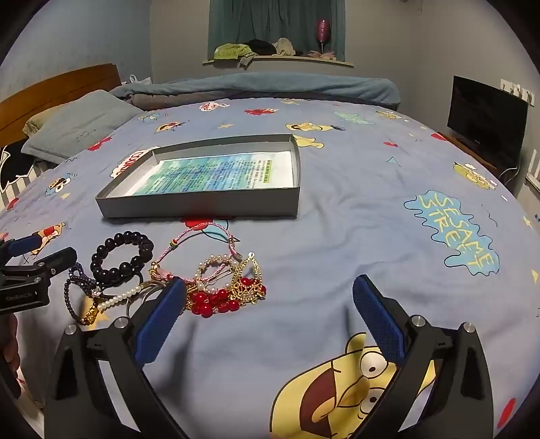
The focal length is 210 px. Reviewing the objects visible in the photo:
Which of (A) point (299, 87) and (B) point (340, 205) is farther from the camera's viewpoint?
(A) point (299, 87)

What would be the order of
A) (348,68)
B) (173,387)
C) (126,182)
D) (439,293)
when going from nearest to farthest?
1. (173,387)
2. (439,293)
3. (126,182)
4. (348,68)

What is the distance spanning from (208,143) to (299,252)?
0.956 ft

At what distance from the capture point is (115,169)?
384 mm

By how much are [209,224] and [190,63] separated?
2421mm

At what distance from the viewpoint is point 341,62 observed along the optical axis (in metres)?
1.645

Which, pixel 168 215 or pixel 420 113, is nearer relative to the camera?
pixel 168 215

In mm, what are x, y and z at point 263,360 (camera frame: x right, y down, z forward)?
(-2, 87, 109)

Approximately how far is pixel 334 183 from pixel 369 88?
1.044 meters

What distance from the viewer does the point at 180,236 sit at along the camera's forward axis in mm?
206

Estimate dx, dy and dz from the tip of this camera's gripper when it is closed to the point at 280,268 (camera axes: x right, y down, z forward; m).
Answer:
(0.010, 0.002, 0.039)

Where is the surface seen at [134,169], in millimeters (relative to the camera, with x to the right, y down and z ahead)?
(-254, -100, 328)

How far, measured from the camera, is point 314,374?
9.8 centimetres

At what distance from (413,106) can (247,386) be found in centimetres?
250.4

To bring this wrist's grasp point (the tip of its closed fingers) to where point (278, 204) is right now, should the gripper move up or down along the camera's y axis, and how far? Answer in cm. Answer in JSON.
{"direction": "up", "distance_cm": 5.4}

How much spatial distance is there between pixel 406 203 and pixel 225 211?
0.776 feet

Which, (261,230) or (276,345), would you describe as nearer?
(276,345)

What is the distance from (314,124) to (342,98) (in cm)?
63.2

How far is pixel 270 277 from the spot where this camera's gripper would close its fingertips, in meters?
0.033

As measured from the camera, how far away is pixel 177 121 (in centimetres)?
68.3

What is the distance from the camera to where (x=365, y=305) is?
92 mm

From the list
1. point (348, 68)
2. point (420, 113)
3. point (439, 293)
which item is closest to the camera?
point (439, 293)

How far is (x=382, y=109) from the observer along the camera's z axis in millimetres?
836

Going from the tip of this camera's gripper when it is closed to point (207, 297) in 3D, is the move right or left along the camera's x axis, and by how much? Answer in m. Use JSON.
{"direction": "left", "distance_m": 0.046}

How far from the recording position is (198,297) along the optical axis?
14.4 centimetres

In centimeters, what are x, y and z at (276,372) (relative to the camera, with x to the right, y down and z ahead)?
(0.5, 9.2, 10.2)

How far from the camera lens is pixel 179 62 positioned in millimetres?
1667
